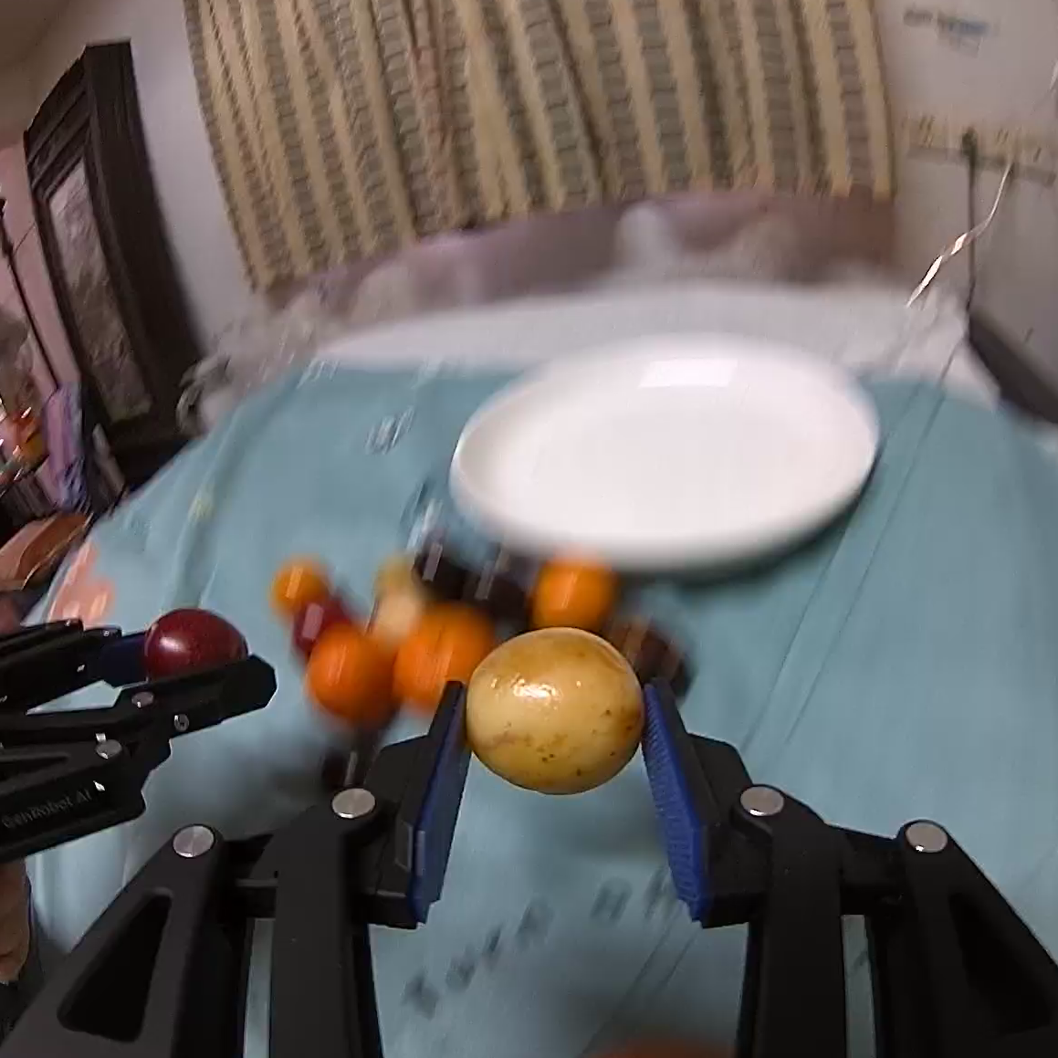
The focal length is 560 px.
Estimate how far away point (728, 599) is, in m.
0.255
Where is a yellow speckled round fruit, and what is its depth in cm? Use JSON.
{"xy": [555, 701], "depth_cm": 10.3}
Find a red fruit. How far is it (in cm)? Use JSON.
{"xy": [184, 640], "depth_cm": 15.1}
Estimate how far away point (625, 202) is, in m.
0.948
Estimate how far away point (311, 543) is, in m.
0.361
